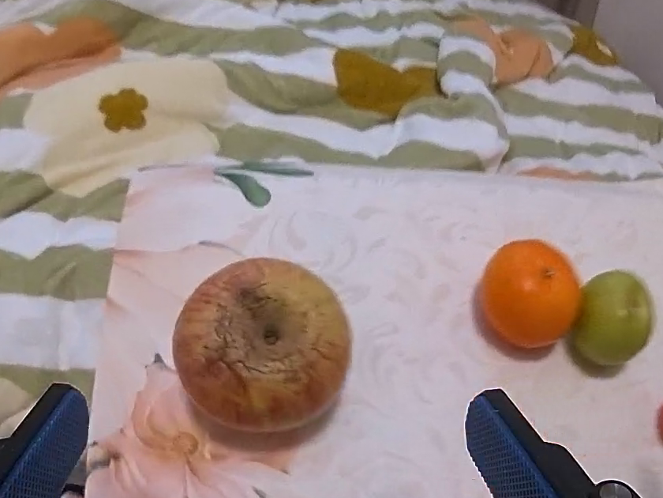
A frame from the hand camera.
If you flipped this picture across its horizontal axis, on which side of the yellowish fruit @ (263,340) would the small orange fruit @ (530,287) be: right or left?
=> right
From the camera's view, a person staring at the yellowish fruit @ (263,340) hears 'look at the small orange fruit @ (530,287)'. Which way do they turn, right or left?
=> right
